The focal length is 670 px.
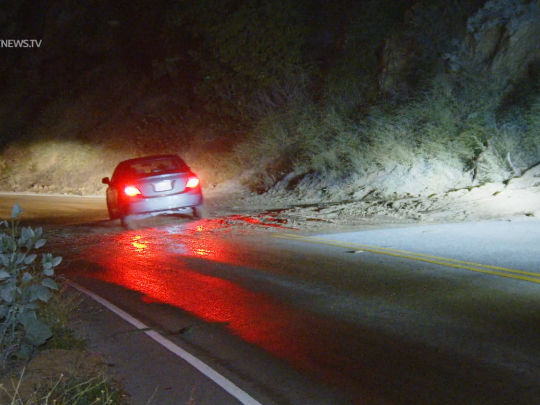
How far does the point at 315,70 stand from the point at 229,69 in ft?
11.9

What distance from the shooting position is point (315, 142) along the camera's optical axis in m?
21.8

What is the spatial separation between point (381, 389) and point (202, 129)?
2578 cm

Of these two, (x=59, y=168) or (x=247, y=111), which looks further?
(x=59, y=168)

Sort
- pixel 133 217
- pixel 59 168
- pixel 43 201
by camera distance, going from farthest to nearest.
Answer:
pixel 59 168 > pixel 43 201 > pixel 133 217

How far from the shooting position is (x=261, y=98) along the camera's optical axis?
87.7 ft

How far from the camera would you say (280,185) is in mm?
22410

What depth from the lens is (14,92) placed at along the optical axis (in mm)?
50053

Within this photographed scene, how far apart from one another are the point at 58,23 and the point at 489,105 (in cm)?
4185

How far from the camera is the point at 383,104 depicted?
21265mm

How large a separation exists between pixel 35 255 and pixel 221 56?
22.1 meters

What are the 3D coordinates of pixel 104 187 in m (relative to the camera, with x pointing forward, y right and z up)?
(29.51, -7.14, 0.65)

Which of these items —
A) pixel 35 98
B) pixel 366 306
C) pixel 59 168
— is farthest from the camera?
pixel 35 98

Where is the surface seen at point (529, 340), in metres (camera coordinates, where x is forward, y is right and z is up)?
(5.88, 2.29, -1.22)

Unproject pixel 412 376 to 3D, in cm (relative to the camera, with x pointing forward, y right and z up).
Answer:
(528, 112, -137)

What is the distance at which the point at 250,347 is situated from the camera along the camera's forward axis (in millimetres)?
6379

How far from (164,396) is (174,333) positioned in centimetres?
170

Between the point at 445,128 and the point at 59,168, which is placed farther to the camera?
the point at 59,168

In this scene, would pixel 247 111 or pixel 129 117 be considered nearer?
pixel 247 111

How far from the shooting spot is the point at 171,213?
54.0 ft

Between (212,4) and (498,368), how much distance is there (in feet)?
76.4

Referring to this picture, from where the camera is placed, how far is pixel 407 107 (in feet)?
63.6

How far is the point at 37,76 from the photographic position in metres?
49.3
